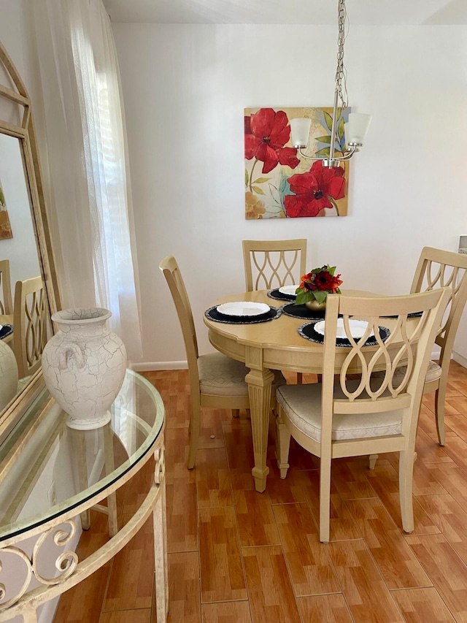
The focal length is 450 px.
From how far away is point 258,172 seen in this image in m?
3.39

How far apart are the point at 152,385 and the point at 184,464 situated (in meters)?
1.11

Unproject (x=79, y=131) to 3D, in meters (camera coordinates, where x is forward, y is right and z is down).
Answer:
(1.90, -0.64, -0.75)

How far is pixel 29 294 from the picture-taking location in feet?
4.43

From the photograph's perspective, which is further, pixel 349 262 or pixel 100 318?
pixel 349 262

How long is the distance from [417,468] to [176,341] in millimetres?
2036

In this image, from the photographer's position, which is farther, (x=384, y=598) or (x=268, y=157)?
(x=268, y=157)

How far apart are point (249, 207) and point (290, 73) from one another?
987 millimetres

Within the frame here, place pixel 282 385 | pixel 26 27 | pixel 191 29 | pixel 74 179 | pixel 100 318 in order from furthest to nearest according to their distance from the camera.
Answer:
pixel 191 29
pixel 282 385
pixel 74 179
pixel 26 27
pixel 100 318

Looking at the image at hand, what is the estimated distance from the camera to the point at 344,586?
1633 mm

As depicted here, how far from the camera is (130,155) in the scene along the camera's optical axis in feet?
10.9

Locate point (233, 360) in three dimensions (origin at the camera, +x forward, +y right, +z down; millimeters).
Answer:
(2439, -2, 263)

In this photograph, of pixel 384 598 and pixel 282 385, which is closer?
pixel 384 598

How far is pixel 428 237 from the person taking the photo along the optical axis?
364cm

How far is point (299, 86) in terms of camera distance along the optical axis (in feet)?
10.8

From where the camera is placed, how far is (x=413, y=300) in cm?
156

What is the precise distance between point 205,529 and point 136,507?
34 centimetres

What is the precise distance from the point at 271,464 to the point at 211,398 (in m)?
0.51

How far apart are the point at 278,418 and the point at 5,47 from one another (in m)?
1.80

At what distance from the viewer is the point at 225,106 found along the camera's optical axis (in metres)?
3.29

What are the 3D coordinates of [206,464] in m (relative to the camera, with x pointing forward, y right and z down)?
(2.39, -0.14, 0.80)

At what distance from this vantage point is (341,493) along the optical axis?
83.9 inches

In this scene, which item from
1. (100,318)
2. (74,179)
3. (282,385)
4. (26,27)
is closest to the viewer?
(100,318)
